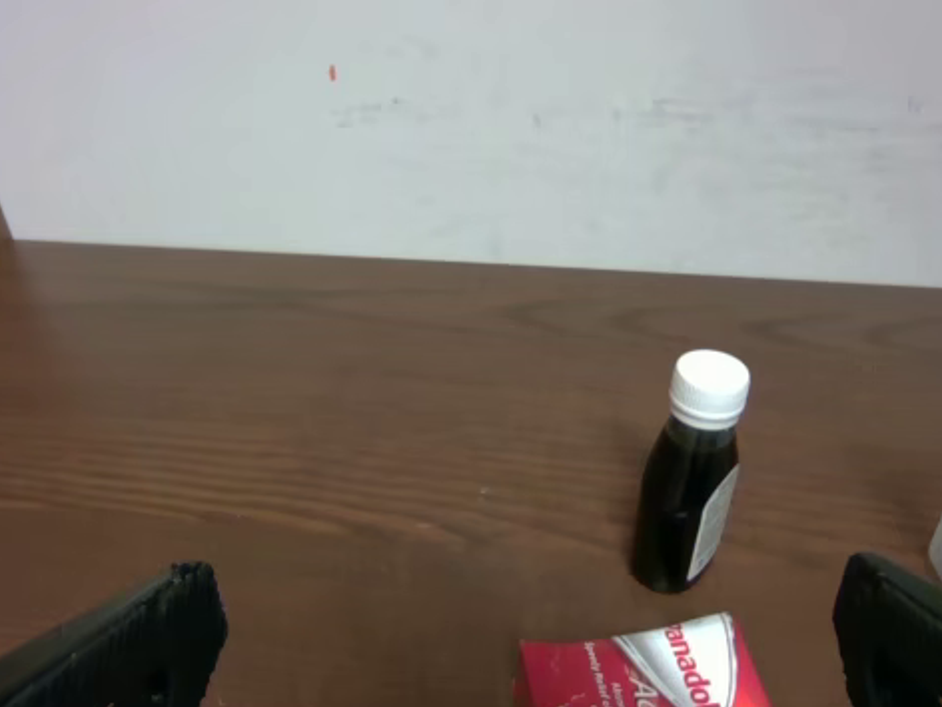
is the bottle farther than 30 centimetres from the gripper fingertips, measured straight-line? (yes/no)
no
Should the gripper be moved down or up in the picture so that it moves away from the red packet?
up
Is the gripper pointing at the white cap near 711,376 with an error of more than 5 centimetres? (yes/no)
yes
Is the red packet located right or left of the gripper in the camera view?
right
